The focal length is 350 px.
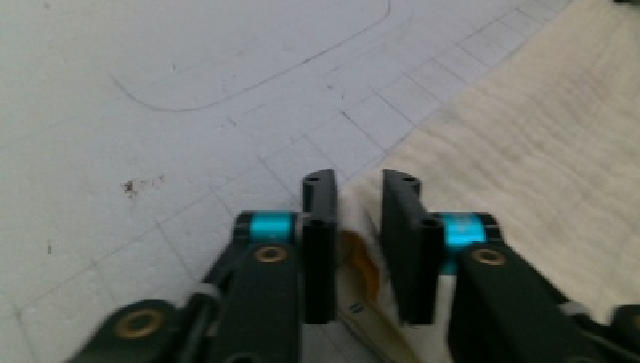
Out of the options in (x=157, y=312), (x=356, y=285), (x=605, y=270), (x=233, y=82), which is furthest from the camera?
(x=233, y=82)

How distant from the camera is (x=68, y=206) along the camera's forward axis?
0.360 feet

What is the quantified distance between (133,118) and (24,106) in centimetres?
4.0

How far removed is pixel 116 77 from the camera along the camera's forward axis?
0.14m

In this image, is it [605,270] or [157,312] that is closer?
[157,312]

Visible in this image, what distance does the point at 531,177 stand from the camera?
0.13 m

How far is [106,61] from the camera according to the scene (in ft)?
0.48

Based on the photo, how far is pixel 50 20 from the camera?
155mm

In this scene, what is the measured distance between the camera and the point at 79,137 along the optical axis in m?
0.12

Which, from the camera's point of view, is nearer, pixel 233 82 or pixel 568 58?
pixel 233 82

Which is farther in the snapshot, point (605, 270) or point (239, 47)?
point (239, 47)

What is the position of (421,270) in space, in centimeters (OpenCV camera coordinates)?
(2.2, 1.9, 7.5)

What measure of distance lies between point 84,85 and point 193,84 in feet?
0.14

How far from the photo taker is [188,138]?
0.13 m

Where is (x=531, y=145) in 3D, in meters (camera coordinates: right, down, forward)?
(0.087, -0.015, 0.142)

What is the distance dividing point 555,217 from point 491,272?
79 millimetres

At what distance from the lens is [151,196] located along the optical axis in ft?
0.37

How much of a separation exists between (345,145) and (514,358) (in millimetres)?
94

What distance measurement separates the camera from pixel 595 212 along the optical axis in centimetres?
12.7

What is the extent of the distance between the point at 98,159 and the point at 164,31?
72 millimetres

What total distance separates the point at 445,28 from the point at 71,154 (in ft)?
0.58

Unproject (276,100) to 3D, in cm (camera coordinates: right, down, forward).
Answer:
(-1.8, -3.3, 14.2)

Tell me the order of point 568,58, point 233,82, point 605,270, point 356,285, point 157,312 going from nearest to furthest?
point 157,312 < point 356,285 < point 605,270 < point 233,82 < point 568,58
